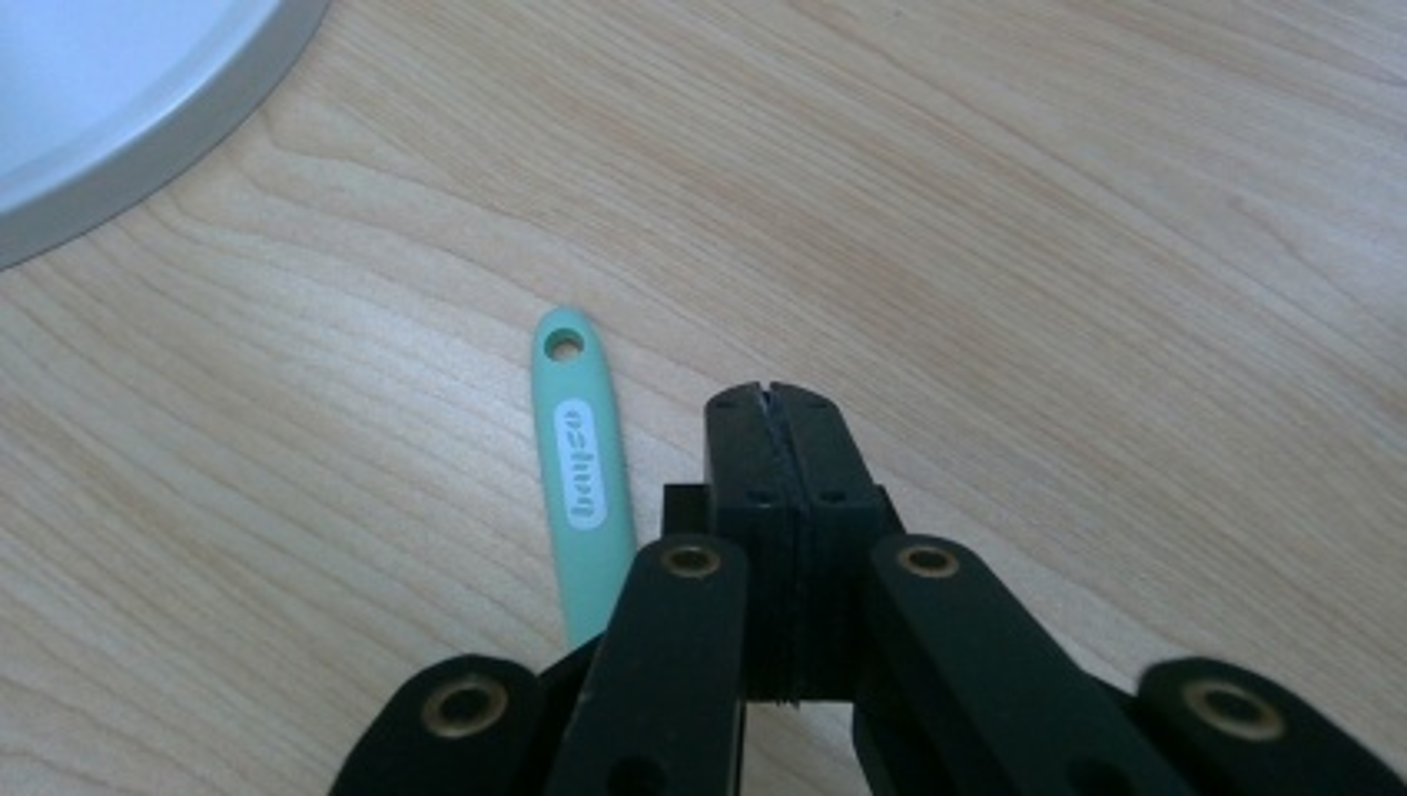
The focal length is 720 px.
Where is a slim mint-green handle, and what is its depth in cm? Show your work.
Location: (579, 475)
Edges: (541, 480), (627, 469)
Size in pixels = √((627 − 541)² + (480 − 469)²) = 87 px
True size ≈ 1.5 cm
Depth = focal length × true size / size in pixels = 720 × 1.5 / 87 = 12.4 cm
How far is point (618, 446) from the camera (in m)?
0.131
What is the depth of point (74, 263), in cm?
14.6
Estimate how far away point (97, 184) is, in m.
0.145
